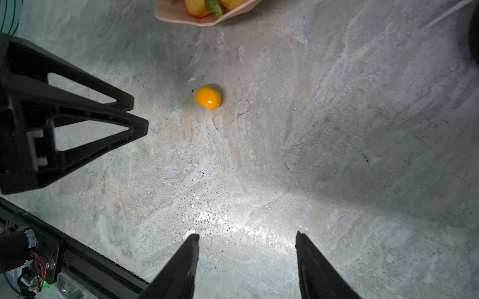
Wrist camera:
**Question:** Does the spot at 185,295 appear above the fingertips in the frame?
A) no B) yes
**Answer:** A

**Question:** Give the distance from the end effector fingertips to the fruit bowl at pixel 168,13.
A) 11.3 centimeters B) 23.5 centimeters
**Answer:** B

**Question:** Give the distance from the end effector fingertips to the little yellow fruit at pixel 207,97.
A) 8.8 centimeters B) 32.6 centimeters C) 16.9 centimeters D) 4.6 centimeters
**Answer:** C

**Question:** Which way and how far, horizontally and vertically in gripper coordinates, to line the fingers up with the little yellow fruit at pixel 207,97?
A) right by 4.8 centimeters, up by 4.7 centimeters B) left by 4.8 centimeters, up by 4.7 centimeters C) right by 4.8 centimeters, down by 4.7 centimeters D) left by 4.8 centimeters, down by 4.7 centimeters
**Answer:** B

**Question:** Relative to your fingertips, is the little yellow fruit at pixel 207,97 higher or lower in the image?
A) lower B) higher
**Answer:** B

